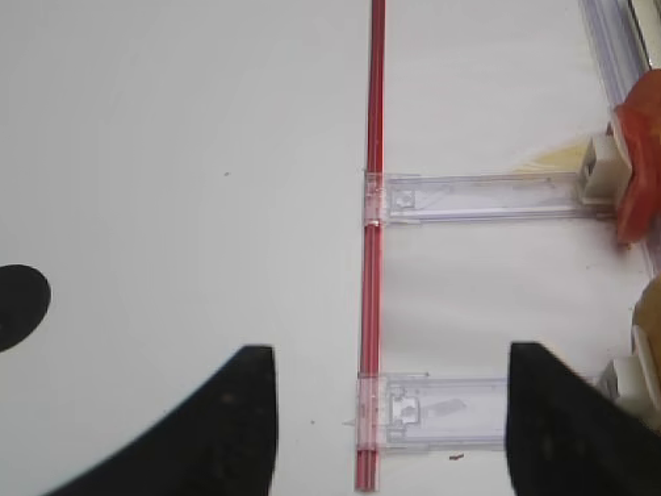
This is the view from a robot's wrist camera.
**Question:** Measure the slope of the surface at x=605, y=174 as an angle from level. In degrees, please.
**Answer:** 88

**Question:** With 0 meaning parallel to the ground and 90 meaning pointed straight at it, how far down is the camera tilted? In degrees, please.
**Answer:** 56

